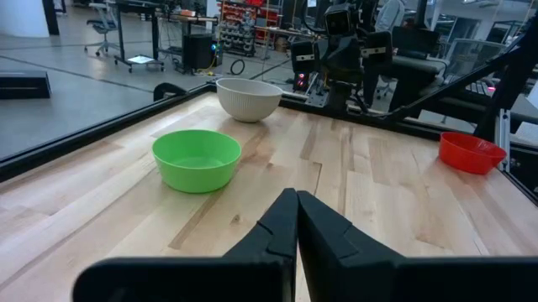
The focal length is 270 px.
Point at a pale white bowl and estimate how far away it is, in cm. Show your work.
Location: (249, 97)
Opposite edges: (217, 96), (277, 105)
Size in the image = sqrt((277 - 217)^2 + (105 - 96)^2) = 61 px
Real size: about 13.1 cm
Depth = focal length * real size / size in the image = 270 * 13.1 / 61 = 58.0 cm
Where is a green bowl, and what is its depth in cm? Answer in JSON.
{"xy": [197, 154], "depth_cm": 42.6}
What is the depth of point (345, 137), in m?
0.611
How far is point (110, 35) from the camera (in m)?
4.479
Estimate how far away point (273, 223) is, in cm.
7.5
